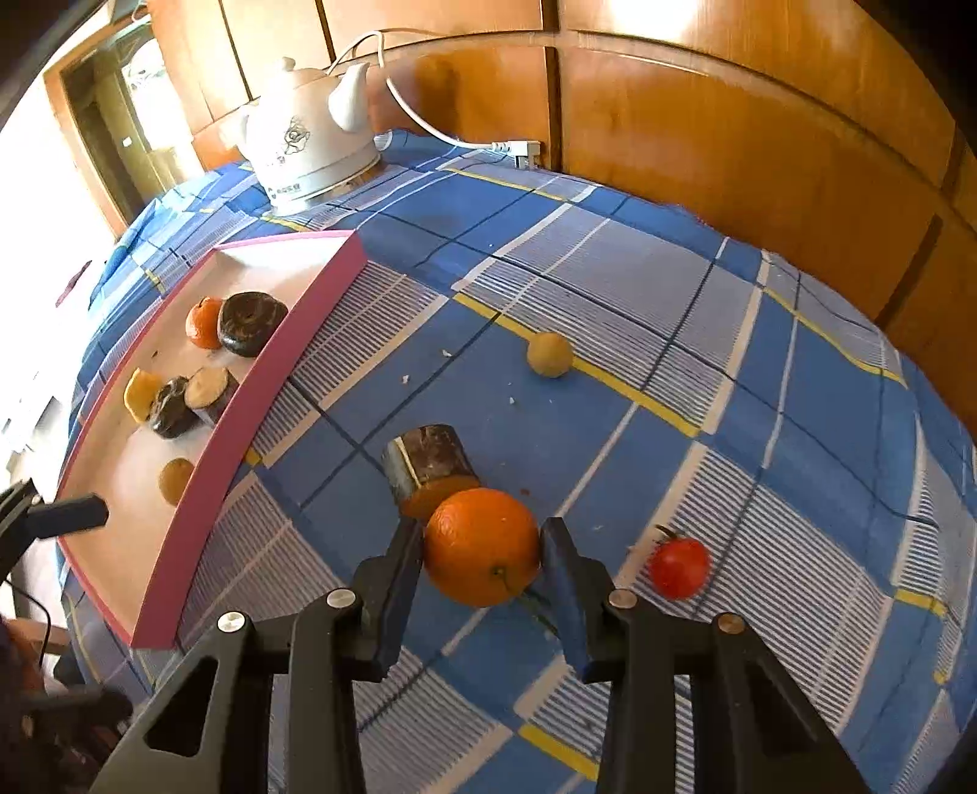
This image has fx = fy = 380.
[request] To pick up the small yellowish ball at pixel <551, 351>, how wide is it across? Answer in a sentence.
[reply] The true width of the small yellowish ball at pixel <551, 351> is 2.3 cm.
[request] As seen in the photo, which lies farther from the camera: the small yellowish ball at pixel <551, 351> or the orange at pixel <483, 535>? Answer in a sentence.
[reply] Out of the small yellowish ball at pixel <551, 351> and the orange at pixel <483, 535>, the one further from the camera is the small yellowish ball.
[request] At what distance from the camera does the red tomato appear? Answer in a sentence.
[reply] The red tomato sits 12.3 cm from the camera.
